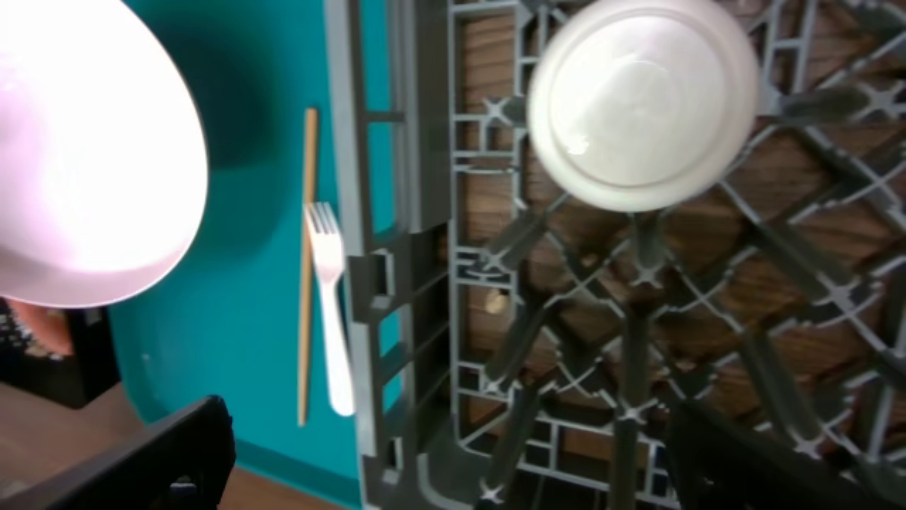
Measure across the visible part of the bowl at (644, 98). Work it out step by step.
Physical span ≈ 5.6 cm
Edges: (527, 106), (756, 106)
Span in the image = 756 − 527 = 229 px
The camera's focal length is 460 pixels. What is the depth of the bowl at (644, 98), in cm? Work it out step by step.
Distance from the camera = focal length × physical span ÷ span in the image = 460 × 5.6 ÷ 229 = 11.2 cm
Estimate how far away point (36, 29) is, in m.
0.239
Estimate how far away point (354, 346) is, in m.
0.195
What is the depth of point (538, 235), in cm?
20.8
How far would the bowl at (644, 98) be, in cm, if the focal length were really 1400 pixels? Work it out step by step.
Distance from the camera = focal length × physical span ÷ span in the image = 1400 × 5.6 ÷ 229 = 34.2 cm
